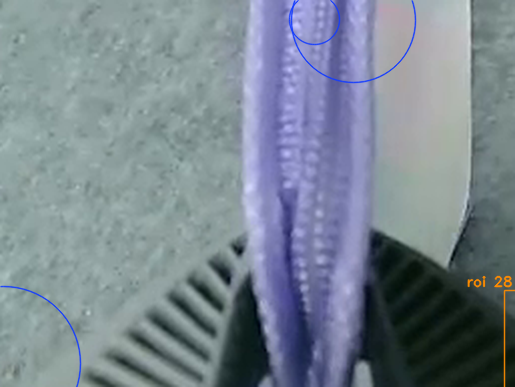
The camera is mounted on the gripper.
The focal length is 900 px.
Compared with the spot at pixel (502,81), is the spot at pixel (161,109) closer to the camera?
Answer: No
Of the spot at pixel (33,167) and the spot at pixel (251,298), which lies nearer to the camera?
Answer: spot at pixel (251,298)
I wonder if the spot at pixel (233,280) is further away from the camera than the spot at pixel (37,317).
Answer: No
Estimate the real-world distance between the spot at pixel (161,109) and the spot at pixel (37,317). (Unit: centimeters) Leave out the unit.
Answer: 10.1
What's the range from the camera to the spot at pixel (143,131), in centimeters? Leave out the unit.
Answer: 41.1
